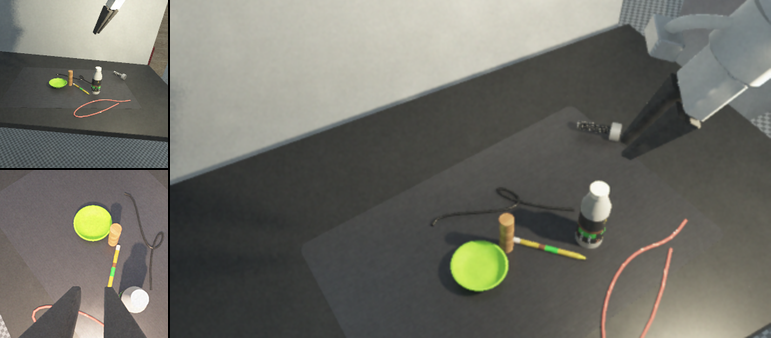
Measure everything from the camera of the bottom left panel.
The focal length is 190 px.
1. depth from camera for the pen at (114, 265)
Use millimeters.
That's 468mm.
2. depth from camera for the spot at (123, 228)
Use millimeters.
That's 502mm.
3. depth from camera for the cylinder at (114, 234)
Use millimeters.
That's 411mm.
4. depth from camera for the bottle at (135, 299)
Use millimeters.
That's 316mm.
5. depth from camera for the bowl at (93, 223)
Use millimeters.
That's 507mm.
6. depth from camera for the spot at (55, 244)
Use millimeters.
That's 504mm.
